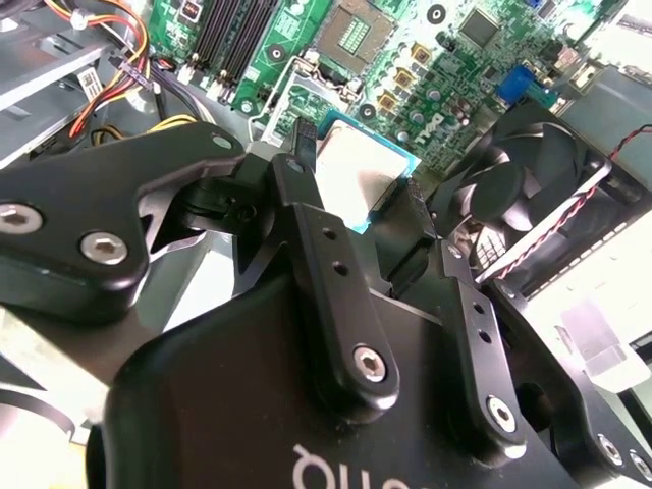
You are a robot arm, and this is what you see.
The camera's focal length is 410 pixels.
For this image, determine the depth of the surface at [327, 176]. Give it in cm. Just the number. 15.2
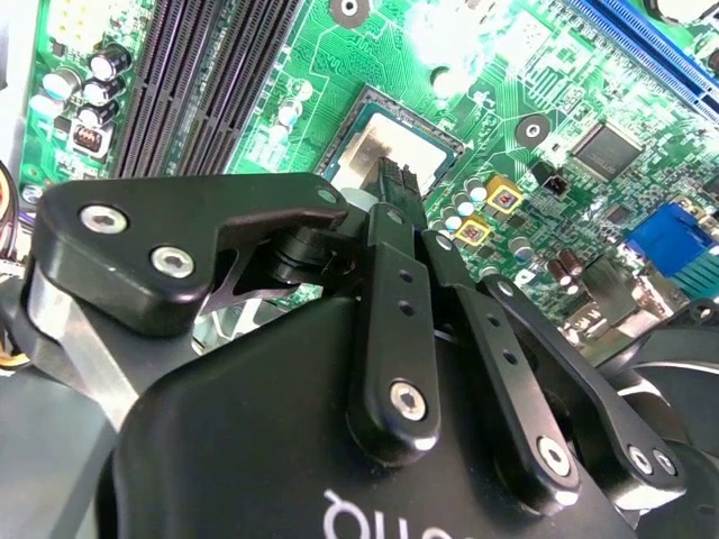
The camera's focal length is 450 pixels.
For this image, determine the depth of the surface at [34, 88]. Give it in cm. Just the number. 14.8
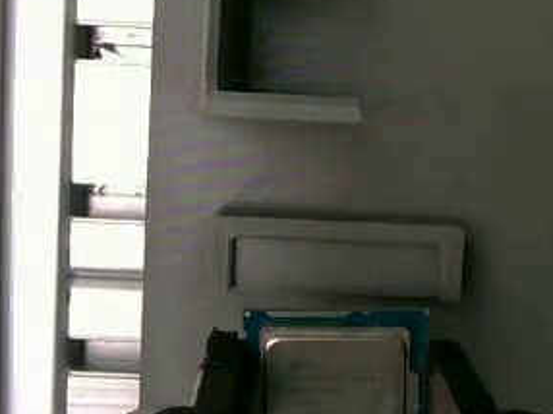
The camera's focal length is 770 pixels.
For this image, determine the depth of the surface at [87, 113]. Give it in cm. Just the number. 19.4
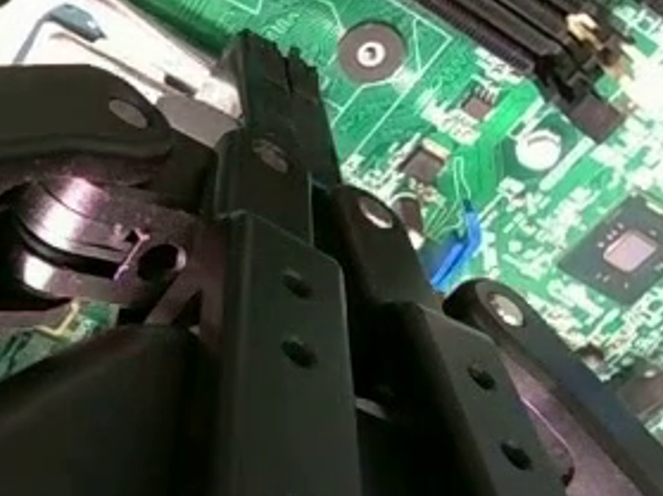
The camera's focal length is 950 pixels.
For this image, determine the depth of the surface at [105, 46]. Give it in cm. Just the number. 16.7
